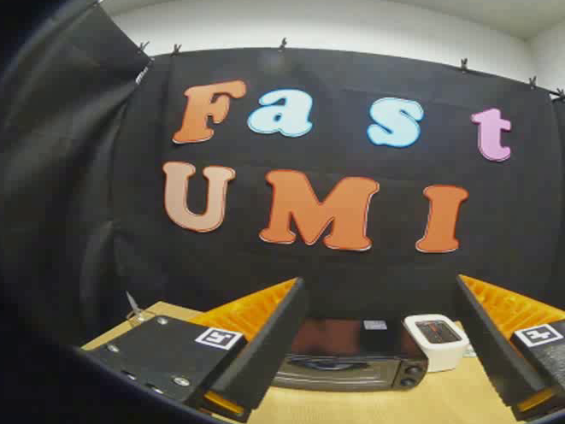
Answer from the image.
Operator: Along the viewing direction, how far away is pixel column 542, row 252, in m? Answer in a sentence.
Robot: The camera is separated from pixel column 542, row 252 by 0.718m.
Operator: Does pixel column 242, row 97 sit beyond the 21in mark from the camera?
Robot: Yep.
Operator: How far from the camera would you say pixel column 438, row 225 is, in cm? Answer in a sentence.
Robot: From the viewpoint of this photo, pixel column 438, row 225 is 79.7cm away.
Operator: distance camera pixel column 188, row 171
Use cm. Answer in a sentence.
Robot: The distance from the camera to pixel column 188, row 171 is 94.5cm.
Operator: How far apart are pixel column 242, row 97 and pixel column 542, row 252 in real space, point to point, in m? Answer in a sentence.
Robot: The vector from pixel column 242, row 97 to pixel column 542, row 252 has a length of 1.321m.
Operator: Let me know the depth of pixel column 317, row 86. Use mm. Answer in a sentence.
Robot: From where the picture was taken, pixel column 317, row 86 is about 862mm away.
